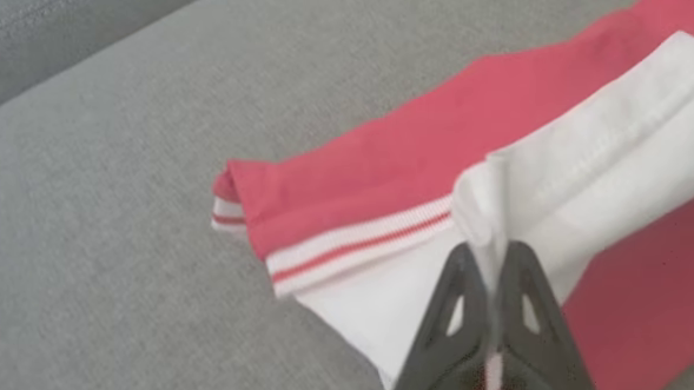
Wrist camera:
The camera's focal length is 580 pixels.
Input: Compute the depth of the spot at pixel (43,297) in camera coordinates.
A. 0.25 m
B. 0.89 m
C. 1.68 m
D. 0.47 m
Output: A
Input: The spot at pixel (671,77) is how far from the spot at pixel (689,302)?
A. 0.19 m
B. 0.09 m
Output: B
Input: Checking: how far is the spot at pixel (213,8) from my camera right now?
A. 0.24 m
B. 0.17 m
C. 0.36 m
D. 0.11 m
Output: C
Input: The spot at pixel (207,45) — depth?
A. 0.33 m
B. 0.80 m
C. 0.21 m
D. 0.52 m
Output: A
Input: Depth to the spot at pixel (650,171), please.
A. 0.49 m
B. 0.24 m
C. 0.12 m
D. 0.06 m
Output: C
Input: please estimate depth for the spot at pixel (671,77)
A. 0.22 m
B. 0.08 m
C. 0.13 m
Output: C
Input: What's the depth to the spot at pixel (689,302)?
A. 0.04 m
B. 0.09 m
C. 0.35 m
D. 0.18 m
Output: D
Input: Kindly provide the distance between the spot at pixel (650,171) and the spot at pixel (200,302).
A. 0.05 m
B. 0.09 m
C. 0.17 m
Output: C
